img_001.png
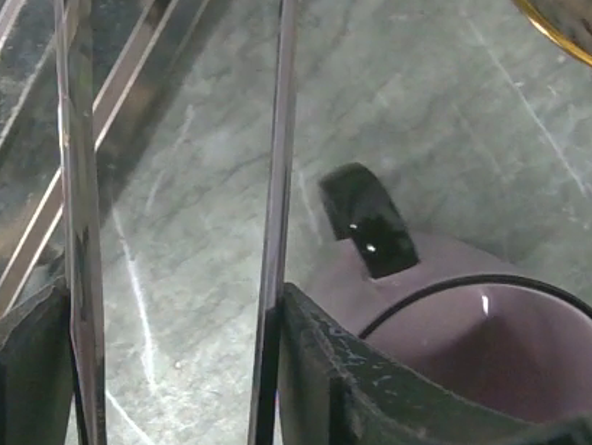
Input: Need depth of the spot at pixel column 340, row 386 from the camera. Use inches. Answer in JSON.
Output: {"result_in": 3.5}
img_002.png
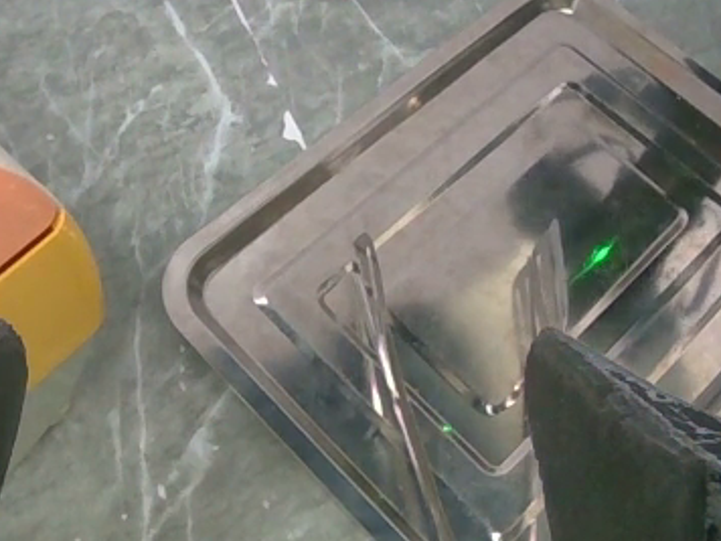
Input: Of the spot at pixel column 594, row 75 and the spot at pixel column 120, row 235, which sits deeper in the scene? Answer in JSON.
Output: {"result": "spot at pixel column 594, row 75"}
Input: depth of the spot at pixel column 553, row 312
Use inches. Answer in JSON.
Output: {"result_in": 18.7}
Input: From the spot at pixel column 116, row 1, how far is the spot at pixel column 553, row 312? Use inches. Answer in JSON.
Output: {"result_in": 12.8}
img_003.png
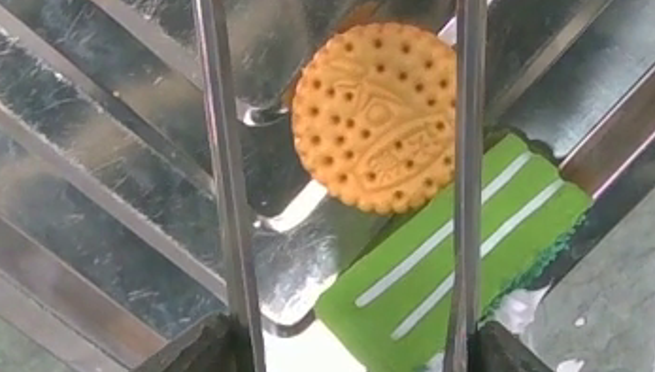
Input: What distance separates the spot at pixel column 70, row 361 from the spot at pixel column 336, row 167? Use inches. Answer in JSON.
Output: {"result_in": 3.9}
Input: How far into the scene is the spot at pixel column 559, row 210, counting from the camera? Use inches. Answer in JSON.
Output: {"result_in": 8.0}
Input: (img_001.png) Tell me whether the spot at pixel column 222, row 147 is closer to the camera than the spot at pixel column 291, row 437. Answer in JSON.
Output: {"result": false}
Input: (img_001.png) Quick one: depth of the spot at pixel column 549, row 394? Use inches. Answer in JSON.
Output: {"result_in": 8.6}
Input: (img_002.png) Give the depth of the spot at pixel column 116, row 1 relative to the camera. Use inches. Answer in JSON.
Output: {"result_in": 21.0}
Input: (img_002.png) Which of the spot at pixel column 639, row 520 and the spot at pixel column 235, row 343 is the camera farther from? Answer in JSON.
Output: {"result": "spot at pixel column 235, row 343"}
